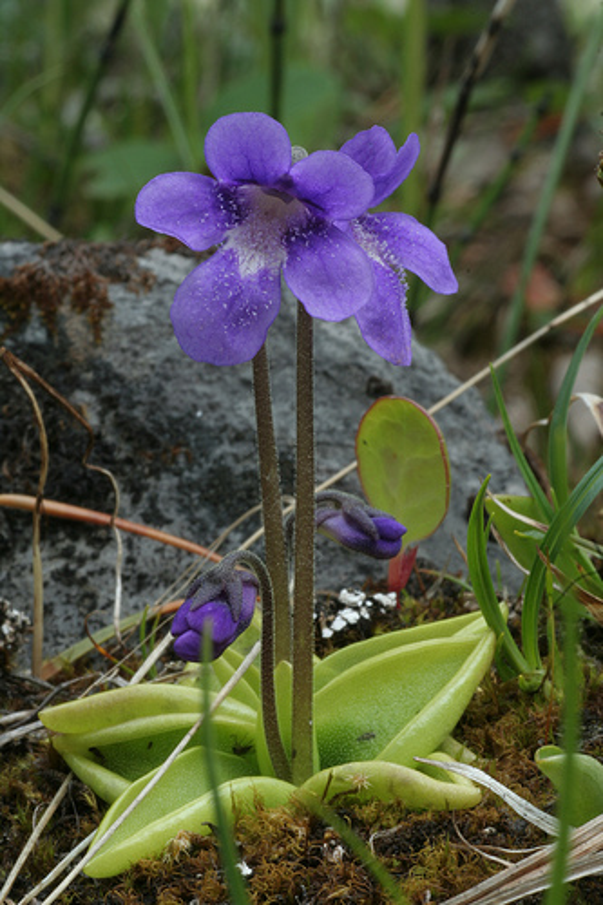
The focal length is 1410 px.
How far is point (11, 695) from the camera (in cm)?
16.6
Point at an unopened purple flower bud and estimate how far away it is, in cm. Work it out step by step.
Location: (214, 614)
Edges: (176, 654), (252, 574)
Size in pixels = sqrt((252 - 176)^2 + (654 - 574)^2) = 110 px
Real size: about 1.0 cm
Depth = focal length * real size / size in pixels = 1410 * 1.0 / 110 = 12.8 cm
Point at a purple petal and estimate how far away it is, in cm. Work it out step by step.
Location: (225, 310)
Edges: (187, 353), (259, 266)
Size in pixels = sqrt((259 - 187)^2 + (353 - 266)^2) = 113 px
Real size: about 1.0 cm
Depth = focal length * real size / size in pixels = 1410 * 1.0 / 113 = 12.5 cm
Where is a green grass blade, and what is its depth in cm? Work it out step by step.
Location: (488, 585)
Edges: (482, 484), (518, 674)
Size in pixels = sqrt((518 - 482)^2 + (674 - 484)^2) = 193 px
Real size: about 2.1 cm
Depth = focal length * real size / size in pixels = 1410 * 2.1 / 193 = 15.3 cm
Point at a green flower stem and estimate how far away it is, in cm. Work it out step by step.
Location: (303, 562)
Edges: (299, 782), (303, 308)
Size in pixels = sqrt((303 - 299)^2 + (782 - 308)^2) = 474 px
Real size: about 4.8 cm
Depth = focal length * real size / size in pixels = 1410 * 4.8 / 474 = 14.3 cm
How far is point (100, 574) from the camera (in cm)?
18.7
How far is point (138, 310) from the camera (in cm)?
20.1
